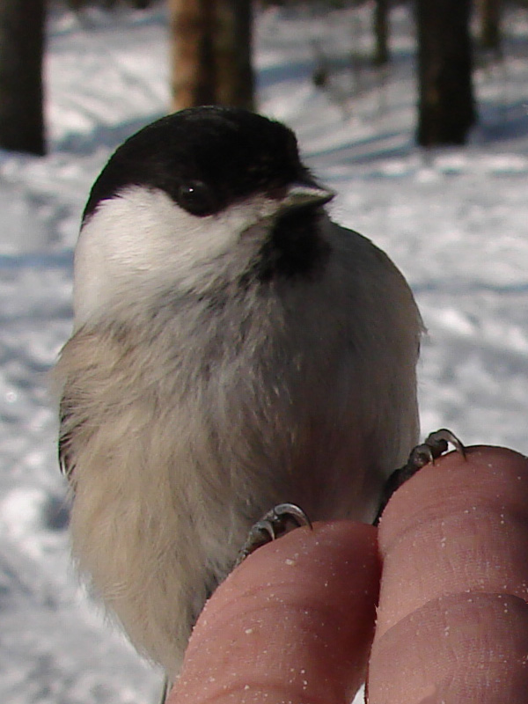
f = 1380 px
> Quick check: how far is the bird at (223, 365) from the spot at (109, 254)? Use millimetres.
19 millimeters.
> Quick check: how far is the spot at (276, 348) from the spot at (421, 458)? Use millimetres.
22 millimeters.
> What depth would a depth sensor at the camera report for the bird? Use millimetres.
149 millimeters.
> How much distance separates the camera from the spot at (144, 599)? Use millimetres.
164 millimeters.
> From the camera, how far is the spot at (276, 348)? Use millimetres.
150 millimeters.
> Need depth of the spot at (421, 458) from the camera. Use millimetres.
157 millimeters.
